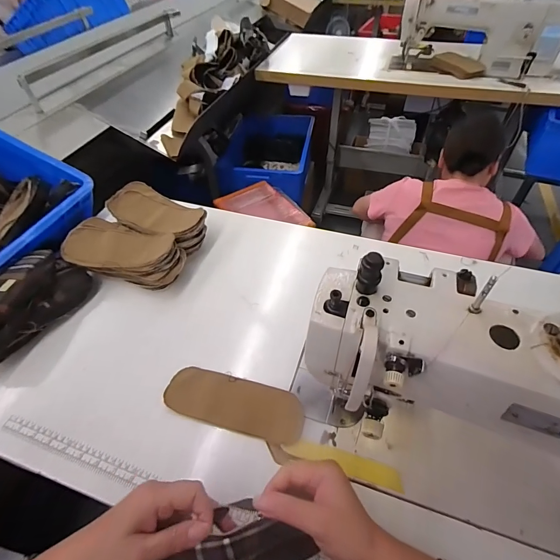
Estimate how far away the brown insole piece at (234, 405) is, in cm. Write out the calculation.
Opposite edges: (167, 384), (304, 425)
Physical span ≈ 19.3 cm
Apparent span = √((304 − 167)² + (425 − 384)²) = 143 px
Focal length ≈ 340 px
Distance = focal length × physical span ÷ apparent span = 340 × 19.3 ÷ 143 = 45.9 cm
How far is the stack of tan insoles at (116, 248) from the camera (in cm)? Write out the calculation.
Opposite edges: (64, 239), (183, 267)
Physical span ≈ 21.8 cm
Apparent span = √((183 − 64)² + (267 − 239)²) = 122 px
Distance = focal length × physical span ÷ apparent span = 340 × 21.8 ÷ 122 = 60.8 cm
